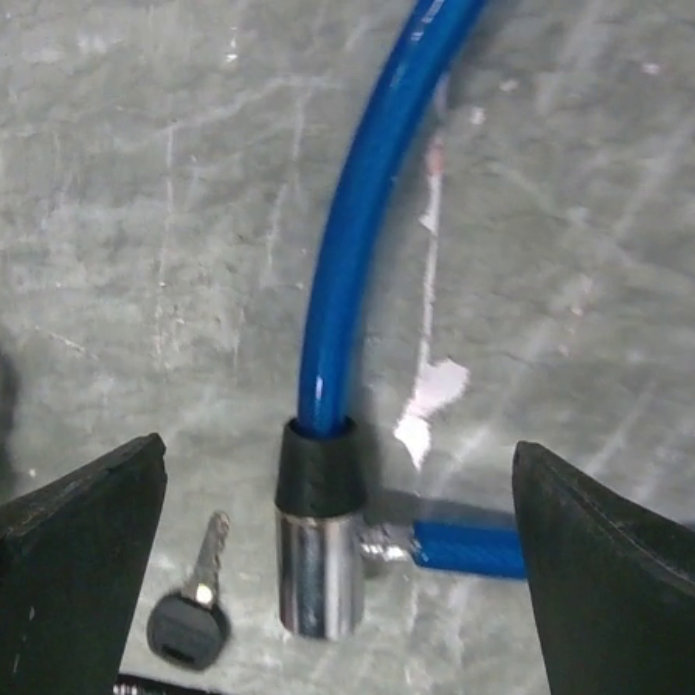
(1) Is moving the gripper left a move toward the key? Answer yes or no.
Solution: yes
(2) Considering the location of the key near (186, 621), what displacement along the camera's left/right, up/down and forward/back would the chrome cylinder near (318, 539) need to reach it? Answer in centimeters.
Solution: 4.7 cm left / 3.9 cm down / 4.8 cm forward
